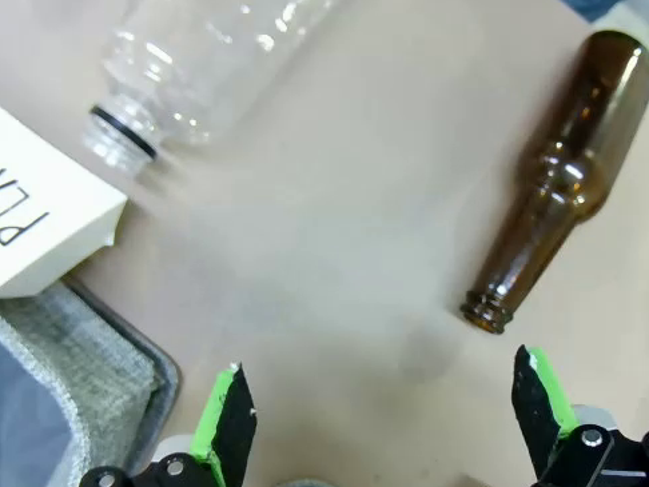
Nearer to camera: point 648,44, or the brown bottle near 561,183? Use a full sentence. Answer: Of point 648,44 and the brown bottle near 561,183, the camera is closer to the brown bottle near 561,183.
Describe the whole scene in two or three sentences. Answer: Two bottles, one clear plastic and one brown glass, lie on a pale beige surface. On the left are a white object with black handwritten letters and a grey fabric item. Black gripper fingers with bright green edges reach in from the bottom of the view.
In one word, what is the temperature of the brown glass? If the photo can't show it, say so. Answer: Unknown
Kindly provide the distance between the brown bottle near 561,183 and point 198,410. Use a full sentence. Answer: The real-world distance between the brown bottle near 561,183 and point 198,410 is approximately 219 mm.
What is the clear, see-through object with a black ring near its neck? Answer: A plastic bottle
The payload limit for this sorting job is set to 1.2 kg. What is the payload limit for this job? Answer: 1.2 kg
Looking at this photo, would you say point 18,356 is nearer to the camera than point 215,46? Answer: Yes.
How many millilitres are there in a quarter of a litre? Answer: 250 millilitres
